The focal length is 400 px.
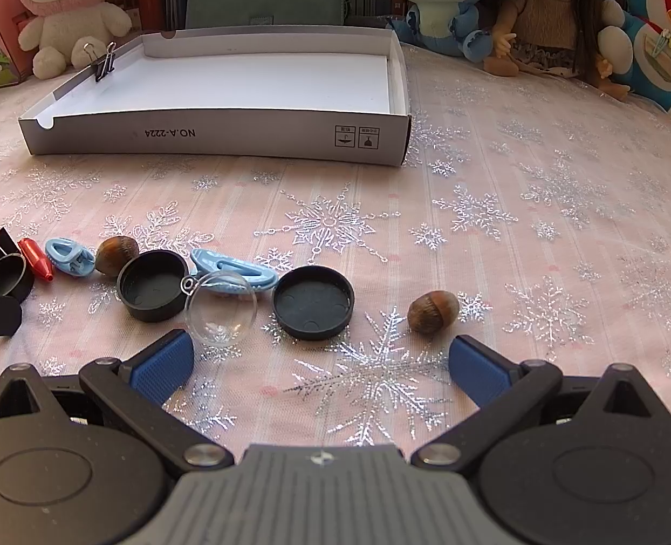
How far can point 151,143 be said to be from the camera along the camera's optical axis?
23.9 centimetres

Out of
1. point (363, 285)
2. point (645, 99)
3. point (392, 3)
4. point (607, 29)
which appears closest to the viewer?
point (363, 285)

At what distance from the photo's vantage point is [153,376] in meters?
0.100

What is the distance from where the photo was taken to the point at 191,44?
15.19 inches

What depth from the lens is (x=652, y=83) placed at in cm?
36.6

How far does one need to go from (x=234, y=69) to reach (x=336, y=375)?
331 mm

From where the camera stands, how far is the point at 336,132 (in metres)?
0.226

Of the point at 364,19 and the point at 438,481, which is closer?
the point at 438,481

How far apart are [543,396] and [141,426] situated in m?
0.080

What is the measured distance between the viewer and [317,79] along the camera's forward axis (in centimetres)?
33.3

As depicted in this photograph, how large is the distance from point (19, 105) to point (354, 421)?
0.482 meters

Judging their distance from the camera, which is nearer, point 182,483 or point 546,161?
point 182,483

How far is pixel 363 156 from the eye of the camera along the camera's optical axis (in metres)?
0.237

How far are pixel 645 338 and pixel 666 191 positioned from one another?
0.599ft

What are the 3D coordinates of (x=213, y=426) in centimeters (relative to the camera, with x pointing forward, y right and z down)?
(13.2, -4.3, 5.5)

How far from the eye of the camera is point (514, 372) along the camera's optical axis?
96mm

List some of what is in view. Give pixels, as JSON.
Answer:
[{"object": "clear half-sphere", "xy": [219, 307]}]

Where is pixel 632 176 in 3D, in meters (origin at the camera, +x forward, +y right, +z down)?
(0.259, 0.247, -0.074)
